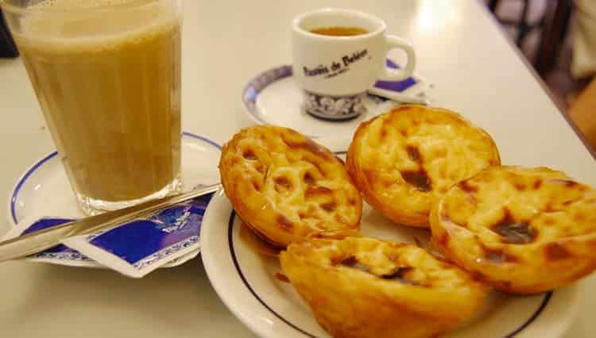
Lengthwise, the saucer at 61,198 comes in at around 12.5 centimeters.
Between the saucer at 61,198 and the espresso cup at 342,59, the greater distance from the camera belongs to the espresso cup.
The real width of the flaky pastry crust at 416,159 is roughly 7.6 centimeters.
